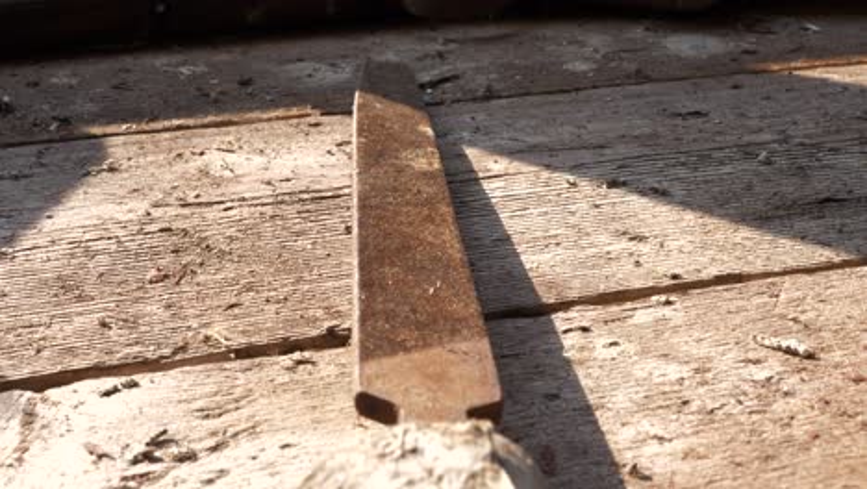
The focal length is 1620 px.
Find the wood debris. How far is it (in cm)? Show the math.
Pixel: (786, 347)
Edge pixels: (753, 338), (816, 354)
Size in the image = √((816 - 753)² + (354 - 338)²) = 65 px
Physical size ≈ 1.7 cm
Depth = focal length × physical size / size in the image = 1620 × 1.7 / 65 = 42.4 cm
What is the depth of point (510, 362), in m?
0.42
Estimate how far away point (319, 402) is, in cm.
40.7
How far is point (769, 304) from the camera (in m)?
0.44
